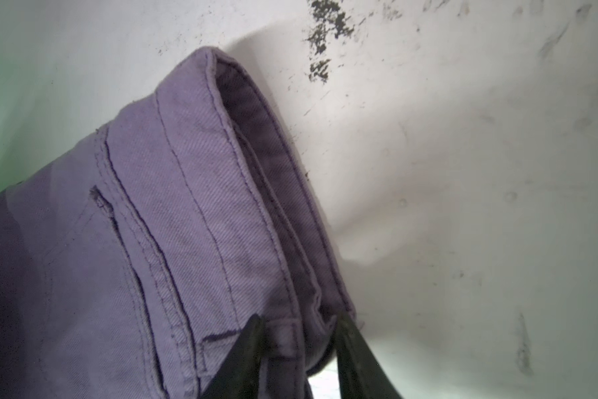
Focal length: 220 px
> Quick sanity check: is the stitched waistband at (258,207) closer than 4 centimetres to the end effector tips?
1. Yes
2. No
2.
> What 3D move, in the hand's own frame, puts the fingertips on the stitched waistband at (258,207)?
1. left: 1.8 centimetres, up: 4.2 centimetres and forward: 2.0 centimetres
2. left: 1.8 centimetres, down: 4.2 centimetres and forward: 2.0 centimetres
1.
